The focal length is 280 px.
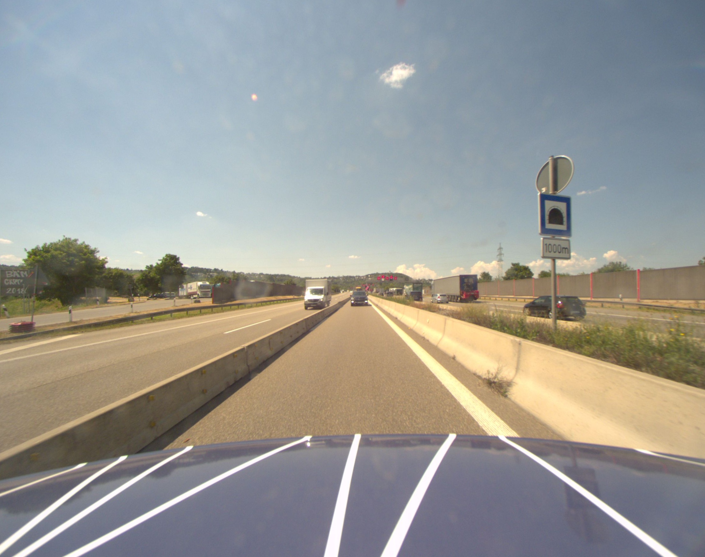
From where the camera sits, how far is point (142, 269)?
210 feet

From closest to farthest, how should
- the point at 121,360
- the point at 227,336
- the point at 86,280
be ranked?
the point at 121,360 → the point at 227,336 → the point at 86,280

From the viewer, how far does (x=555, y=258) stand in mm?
5542

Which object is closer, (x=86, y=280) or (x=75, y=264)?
(x=75, y=264)

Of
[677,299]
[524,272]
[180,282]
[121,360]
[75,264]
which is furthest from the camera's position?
[524,272]

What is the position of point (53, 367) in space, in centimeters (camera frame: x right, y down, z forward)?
(-766, 231, 725)

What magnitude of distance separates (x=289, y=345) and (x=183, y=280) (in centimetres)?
5859

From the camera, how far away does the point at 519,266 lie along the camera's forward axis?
78467mm

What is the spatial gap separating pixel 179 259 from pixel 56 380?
59931 millimetres

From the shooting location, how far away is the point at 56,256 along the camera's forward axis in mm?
35121

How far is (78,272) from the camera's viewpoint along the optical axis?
36655mm

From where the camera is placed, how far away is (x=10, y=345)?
10.9 m

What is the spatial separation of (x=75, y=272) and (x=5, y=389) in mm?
42295

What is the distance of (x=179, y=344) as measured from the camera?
33.5 feet

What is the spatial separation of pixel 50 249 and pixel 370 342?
4918 centimetres

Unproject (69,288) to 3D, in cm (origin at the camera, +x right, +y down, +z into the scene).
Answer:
(-3646, 144, 3696)

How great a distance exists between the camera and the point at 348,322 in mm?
15183

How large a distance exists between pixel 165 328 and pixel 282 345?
37.6 feet

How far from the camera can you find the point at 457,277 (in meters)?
40.7

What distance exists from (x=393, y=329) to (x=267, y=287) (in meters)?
57.5

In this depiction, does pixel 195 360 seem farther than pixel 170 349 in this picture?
No

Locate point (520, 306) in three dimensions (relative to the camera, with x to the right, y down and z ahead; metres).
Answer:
(17.48, 2.92, 28.51)

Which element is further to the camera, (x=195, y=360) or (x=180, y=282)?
(x=180, y=282)
